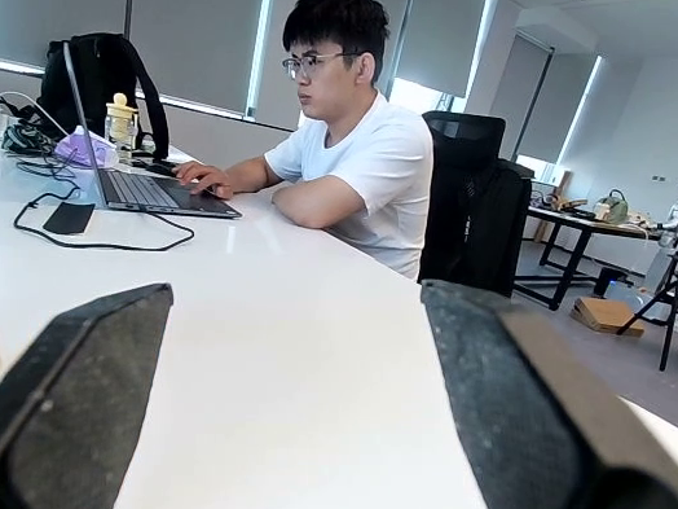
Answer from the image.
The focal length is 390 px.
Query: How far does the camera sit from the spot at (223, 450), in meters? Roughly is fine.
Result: About 0.20 m
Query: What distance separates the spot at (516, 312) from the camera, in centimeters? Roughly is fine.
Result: About 7 cm
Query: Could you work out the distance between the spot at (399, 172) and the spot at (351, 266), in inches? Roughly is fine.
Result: About 12 in
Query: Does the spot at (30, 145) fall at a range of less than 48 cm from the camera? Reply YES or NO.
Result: NO
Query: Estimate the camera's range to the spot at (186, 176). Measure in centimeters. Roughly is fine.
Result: About 87 cm
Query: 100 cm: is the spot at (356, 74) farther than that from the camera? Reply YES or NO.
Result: NO
